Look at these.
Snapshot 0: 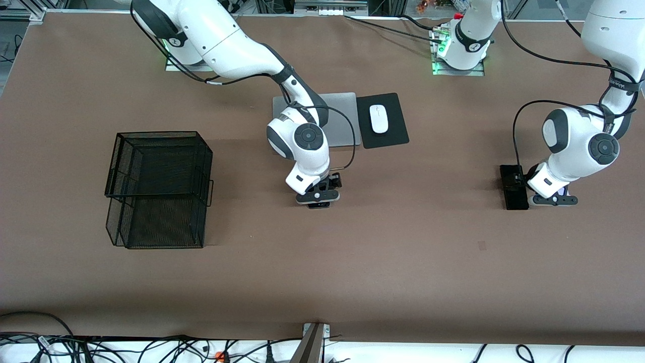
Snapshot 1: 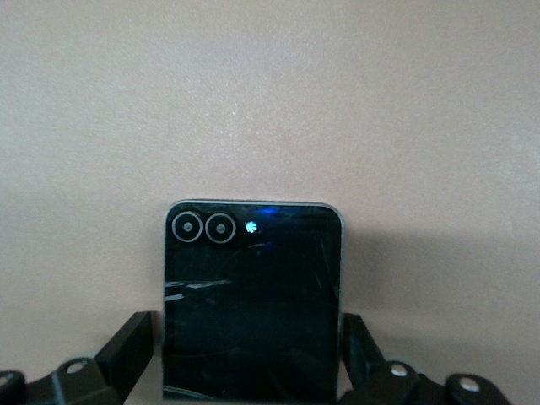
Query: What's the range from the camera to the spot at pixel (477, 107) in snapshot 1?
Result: around 14.2 centimetres
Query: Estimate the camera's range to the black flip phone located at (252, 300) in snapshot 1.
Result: around 13.3 centimetres
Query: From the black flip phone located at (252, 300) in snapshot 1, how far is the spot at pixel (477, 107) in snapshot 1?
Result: around 12.8 centimetres
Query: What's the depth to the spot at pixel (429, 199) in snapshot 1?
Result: around 14.4 centimetres
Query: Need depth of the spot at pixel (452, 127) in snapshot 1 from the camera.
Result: around 14.3 centimetres
